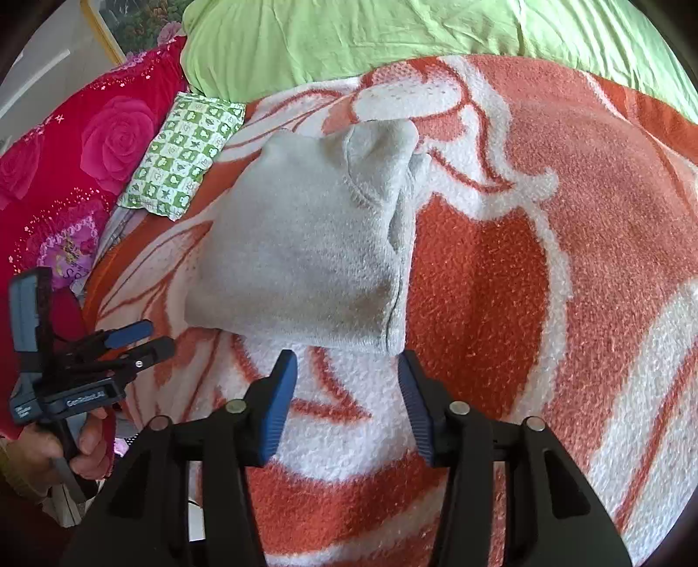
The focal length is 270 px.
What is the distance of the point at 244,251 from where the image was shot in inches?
8.72

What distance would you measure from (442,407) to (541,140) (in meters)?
0.321

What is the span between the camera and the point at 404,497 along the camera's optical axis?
11.9 cm

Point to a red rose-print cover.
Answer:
(78, 157)

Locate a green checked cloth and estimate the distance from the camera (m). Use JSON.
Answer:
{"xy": [188, 152], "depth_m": 0.467}

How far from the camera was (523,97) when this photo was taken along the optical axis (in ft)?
0.817

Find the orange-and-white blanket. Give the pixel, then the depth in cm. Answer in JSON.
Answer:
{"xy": [501, 279], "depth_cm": 17.5}

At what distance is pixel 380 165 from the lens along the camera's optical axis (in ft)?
0.694

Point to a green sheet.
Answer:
[392, 34]

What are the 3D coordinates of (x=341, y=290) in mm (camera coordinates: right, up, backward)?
(-3, -1, -174)

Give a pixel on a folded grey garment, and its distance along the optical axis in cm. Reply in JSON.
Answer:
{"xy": [305, 244], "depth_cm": 19.8}

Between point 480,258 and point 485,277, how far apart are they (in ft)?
0.064

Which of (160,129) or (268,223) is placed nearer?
(268,223)

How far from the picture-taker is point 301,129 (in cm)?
38.9

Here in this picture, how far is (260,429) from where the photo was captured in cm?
6.9

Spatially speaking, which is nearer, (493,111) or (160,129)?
(493,111)

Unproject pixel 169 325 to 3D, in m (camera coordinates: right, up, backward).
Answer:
(-0.212, -0.043, -0.270)

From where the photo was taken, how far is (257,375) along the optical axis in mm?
197

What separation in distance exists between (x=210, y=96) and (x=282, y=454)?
754 millimetres

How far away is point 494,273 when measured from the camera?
18.1 centimetres

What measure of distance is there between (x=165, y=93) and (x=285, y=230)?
0.614 metres
